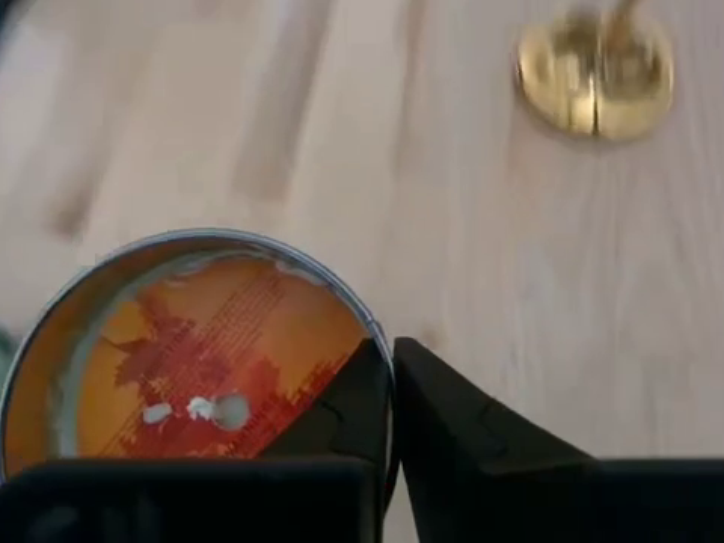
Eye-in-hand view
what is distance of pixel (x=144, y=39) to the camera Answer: 0.274 meters
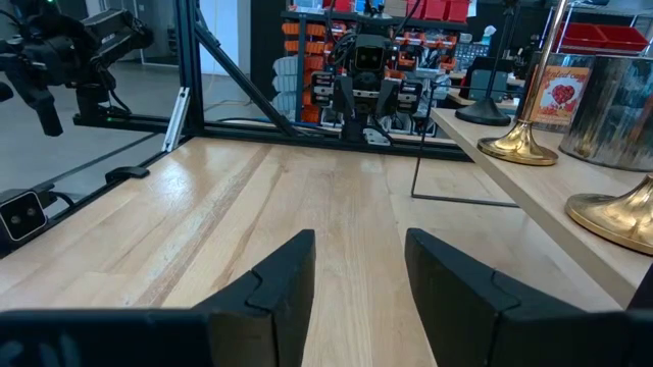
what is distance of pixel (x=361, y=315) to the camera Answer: 0.306 meters
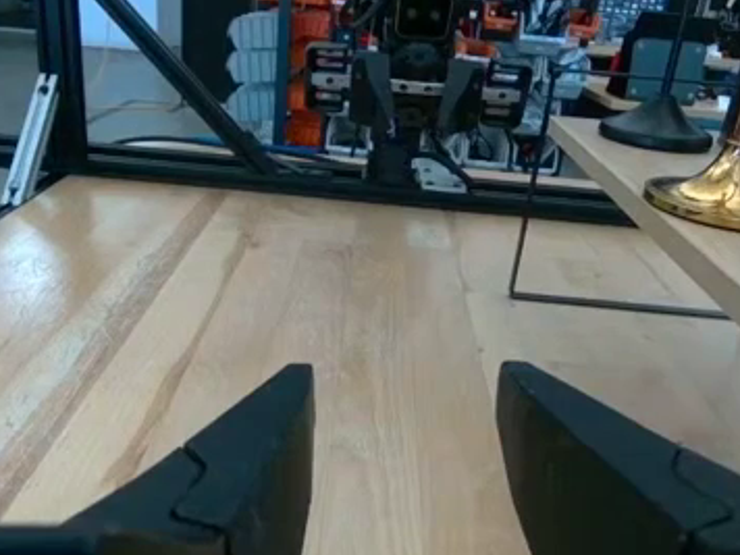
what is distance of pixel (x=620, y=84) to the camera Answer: 2.229 meters
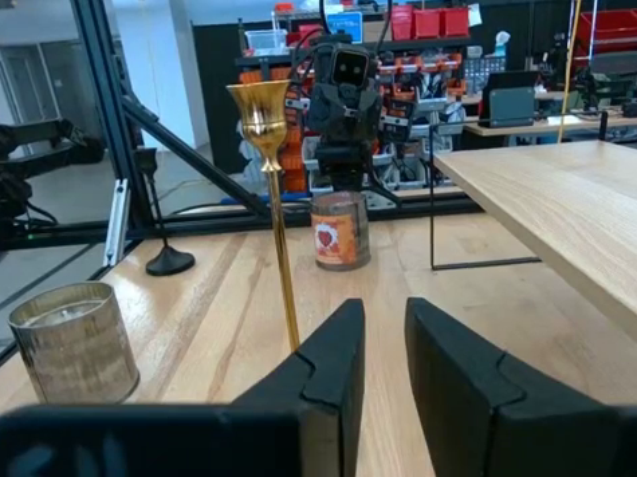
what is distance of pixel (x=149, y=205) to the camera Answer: 0.775 meters
